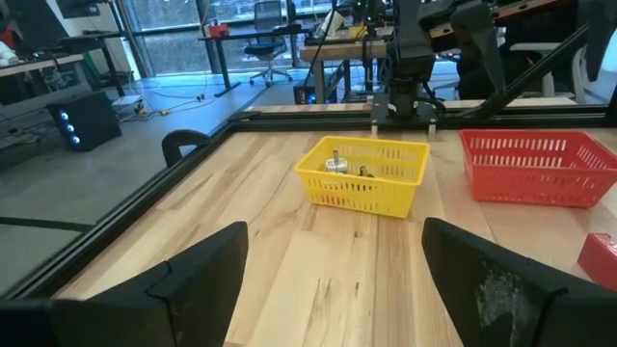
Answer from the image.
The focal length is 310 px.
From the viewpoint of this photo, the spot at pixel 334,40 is 6.3 ft away.
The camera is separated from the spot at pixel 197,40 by 14.9 ft.
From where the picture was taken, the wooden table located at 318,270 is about 1.0 ft away.
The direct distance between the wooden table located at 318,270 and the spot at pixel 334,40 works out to 6.1 ft.
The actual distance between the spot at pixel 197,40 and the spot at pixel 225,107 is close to 4.9 ft.
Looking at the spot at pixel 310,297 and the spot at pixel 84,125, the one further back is the spot at pixel 84,125.
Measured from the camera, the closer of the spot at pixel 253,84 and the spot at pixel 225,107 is the spot at pixel 225,107.
